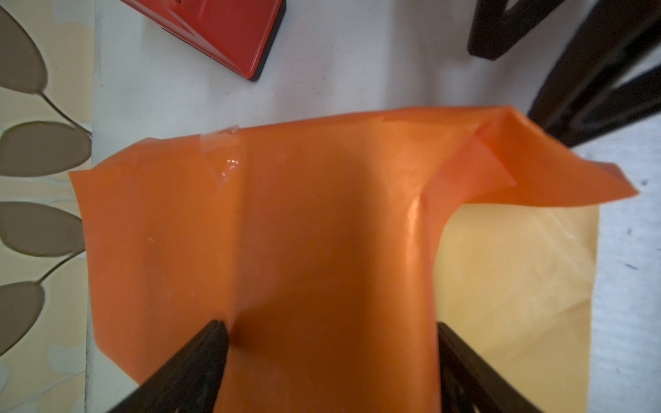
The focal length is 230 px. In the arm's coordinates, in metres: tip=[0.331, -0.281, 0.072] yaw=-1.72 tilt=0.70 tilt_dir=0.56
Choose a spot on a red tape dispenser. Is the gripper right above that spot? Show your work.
Red tape dispenser: at (230, 29)
Where the gripper would land: (374, 294)
Error right in the image ≈ -0.081 m
Error up in the image ≈ 0.165 m
Image right, in the arm's axes = (cos(yaw), sin(yaw)) = (cos(-1.72), sin(-1.72)) = (-0.149, -0.989)
Image up, in the arm's axes = (-sin(yaw), cos(yaw)) = (0.989, -0.149)
Move = error right × image right + error up × image up = -0.081 × (-0.149, -0.989) + 0.165 × (0.989, -0.149) = (0.175, 0.056) m
Target = tip + move = (0.331, -0.281) + (0.175, 0.056) = (0.506, -0.225) m
Distance to move = √(0.175² + 0.056²) = 0.184 m
Lined up (within 0.02 m)? 0.184 ≥ 0.02, so no
